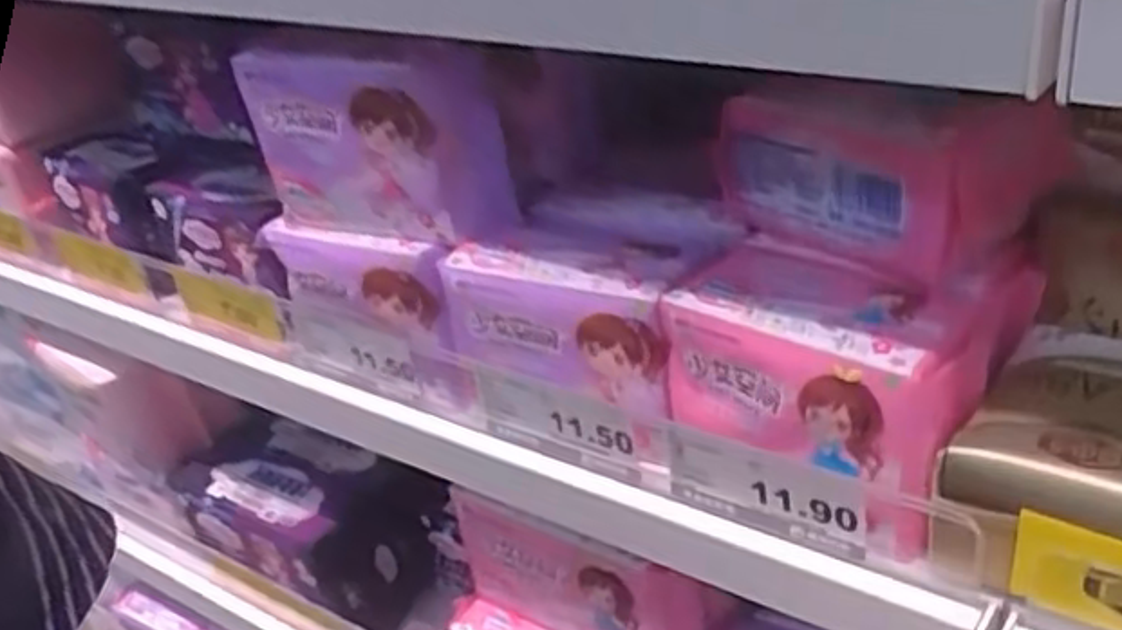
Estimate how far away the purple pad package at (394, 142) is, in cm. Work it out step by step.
Opposite edges: (255, 138), (504, 138)
Actual span ≈ 11.6 cm
Span in pixels = 504 − 255 = 249 px
Focal length ≈ 1050 px
Distance = focal length × actual span / span in pixels = 1050 × 11.6 / 249 = 48.9 cm
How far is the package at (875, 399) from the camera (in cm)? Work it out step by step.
Opposite edges: (659, 304), (1039, 304)
Actual span ≈ 15.7 cm
Span in pixels = 1039 − 659 = 380 px
Distance = focal length × actual span / span in pixels = 1050 × 15.7 / 380 = 43.4 cm
